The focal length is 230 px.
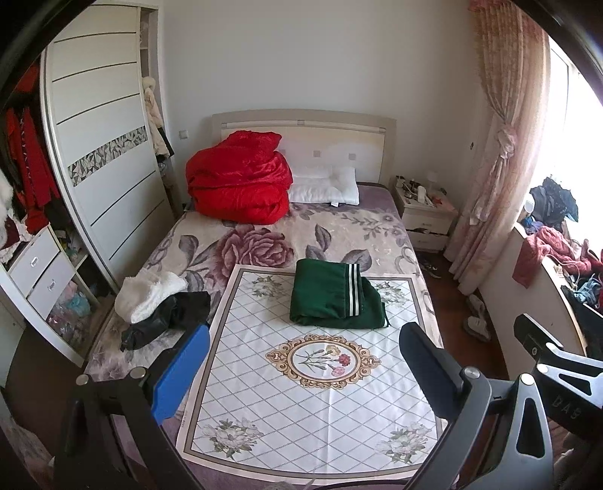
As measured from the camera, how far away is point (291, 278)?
990 mm

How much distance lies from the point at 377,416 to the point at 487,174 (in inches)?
62.45

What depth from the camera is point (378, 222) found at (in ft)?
4.27

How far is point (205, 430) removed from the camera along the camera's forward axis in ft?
1.63

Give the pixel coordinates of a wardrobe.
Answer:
(102,151)

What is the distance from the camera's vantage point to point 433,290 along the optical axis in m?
1.66

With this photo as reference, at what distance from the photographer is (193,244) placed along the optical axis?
1145 mm

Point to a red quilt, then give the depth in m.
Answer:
(239,183), 1.186 m

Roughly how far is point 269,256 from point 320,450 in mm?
865

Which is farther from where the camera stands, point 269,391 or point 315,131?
point 315,131

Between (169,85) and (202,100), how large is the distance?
42.8 centimetres

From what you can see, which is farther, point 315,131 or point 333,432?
point 315,131

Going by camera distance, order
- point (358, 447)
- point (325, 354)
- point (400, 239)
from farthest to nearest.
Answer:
1. point (400, 239)
2. point (325, 354)
3. point (358, 447)

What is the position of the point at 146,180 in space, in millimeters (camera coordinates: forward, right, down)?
(1477, -1337, -633)

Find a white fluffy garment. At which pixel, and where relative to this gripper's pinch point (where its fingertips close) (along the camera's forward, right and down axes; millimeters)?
(149, 296), offset (587, -608, 119)

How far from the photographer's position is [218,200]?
1174 millimetres

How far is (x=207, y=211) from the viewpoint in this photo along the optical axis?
4.056 ft

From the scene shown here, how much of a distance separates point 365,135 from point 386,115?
0.882 feet

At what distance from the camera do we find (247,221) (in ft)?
4.11

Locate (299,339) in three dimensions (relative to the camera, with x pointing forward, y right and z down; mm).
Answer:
(783, -28, 298)

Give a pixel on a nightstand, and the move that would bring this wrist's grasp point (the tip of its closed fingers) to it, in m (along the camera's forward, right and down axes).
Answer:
[426,211], offset (1.421, 0.909, -0.376)

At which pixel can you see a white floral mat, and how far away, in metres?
(313,396), 0.658 metres
